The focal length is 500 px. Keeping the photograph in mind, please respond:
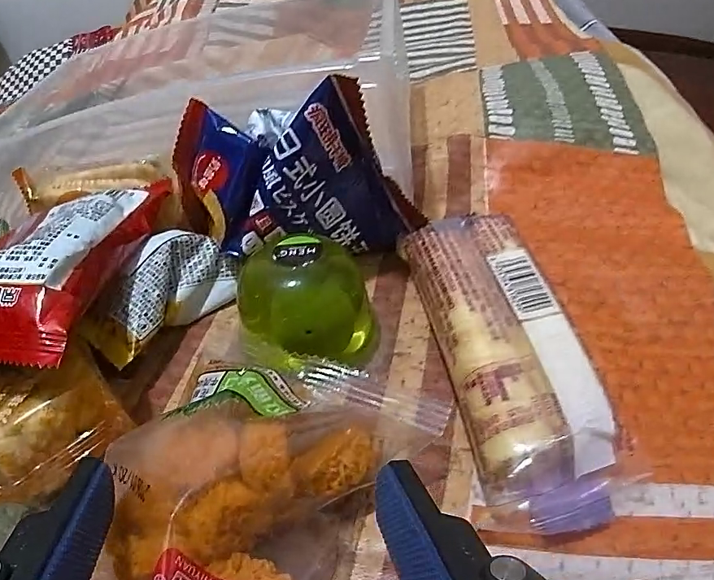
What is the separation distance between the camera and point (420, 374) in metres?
0.16

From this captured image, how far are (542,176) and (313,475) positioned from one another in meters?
0.19

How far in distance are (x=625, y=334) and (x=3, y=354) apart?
204 millimetres

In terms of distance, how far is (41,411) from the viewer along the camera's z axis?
123mm

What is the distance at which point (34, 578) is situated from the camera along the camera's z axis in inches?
2.25

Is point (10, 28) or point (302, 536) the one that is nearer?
point (302, 536)

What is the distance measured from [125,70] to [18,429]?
30.8 centimetres

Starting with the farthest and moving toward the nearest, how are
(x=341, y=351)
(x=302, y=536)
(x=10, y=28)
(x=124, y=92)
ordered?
1. (x=10, y=28)
2. (x=124, y=92)
3. (x=341, y=351)
4. (x=302, y=536)

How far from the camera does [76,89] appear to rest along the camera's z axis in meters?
0.33

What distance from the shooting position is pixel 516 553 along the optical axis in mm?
115

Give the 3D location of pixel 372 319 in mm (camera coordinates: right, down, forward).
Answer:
(6, 10, 177)

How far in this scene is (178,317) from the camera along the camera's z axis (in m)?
0.18

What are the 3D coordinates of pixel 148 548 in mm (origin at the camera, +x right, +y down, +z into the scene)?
(-41, 53, 87)

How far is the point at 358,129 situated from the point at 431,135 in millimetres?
114

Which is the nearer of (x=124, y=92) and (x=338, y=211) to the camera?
(x=338, y=211)

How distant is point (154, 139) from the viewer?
209 millimetres

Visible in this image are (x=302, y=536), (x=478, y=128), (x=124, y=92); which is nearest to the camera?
(x=302, y=536)

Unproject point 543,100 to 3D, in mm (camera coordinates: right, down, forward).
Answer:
(112, -109, 264)

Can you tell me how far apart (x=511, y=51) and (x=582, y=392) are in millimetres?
331

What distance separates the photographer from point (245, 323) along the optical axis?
162 millimetres

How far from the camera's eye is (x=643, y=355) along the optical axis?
6.15 inches

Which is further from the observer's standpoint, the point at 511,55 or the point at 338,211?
the point at 511,55

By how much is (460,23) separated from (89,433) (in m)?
0.53
